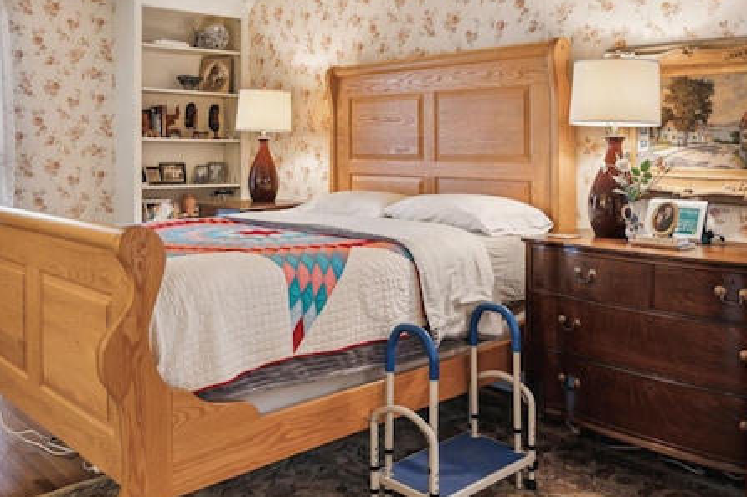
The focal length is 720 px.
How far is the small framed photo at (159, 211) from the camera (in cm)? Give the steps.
Edge pixels: (144, 212), (176, 208)
Actual span ≈ 22.5 cm
Span in the image = sqrt((176 - 144)^2 + (212 - 208)^2) = 32 px
Distance from the camera = focal length * actual span / span in the image = 720 * 22.5 / 32 = 506.2 cm
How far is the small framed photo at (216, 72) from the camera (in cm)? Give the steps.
Edge pixels: (216, 56), (216, 92)
Actual span ≈ 27.8 cm
Span in the image = 92 - 56 = 36 px
Distance from the camera = focal length * actual span / span in the image = 720 * 27.8 / 36 = 556.0 cm
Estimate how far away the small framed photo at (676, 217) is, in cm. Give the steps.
Edge pixels: (644, 220), (707, 220)
Actual span ≈ 24.9 cm
Span in the image = 707 - 644 = 63 px
Distance from the camera = focal length * actual span / span in the image = 720 * 24.9 / 63 = 284.6 cm
